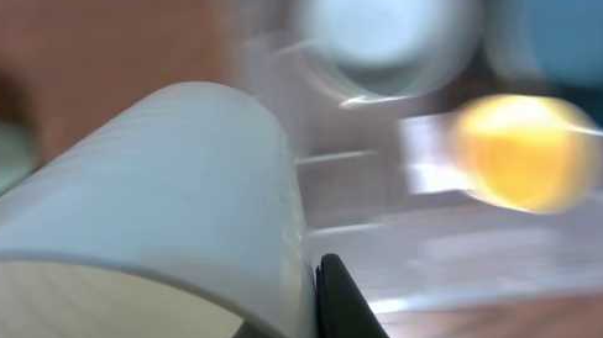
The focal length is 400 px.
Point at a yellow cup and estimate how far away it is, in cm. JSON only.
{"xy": [528, 154], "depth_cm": 25.8}
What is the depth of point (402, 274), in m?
0.375
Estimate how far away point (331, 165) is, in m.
0.373
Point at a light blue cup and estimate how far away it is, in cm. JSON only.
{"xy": [593, 19], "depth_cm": 33.2}
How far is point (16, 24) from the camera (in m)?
0.375
